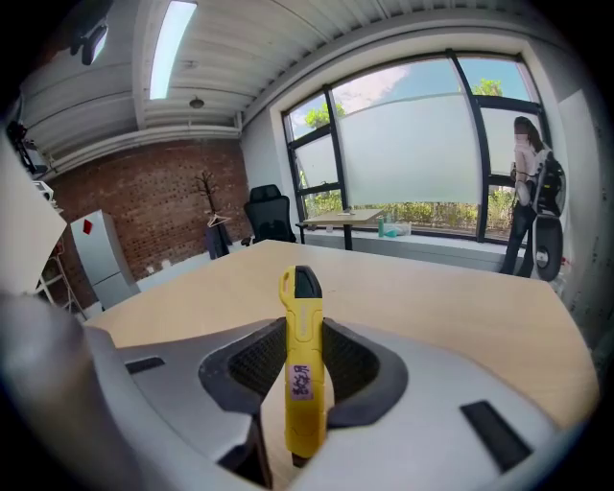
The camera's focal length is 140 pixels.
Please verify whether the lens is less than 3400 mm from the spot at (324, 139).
yep
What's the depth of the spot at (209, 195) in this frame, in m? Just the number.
2.157
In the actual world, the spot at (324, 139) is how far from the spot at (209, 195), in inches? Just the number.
81.1
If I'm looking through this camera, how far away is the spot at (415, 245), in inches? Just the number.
53.0
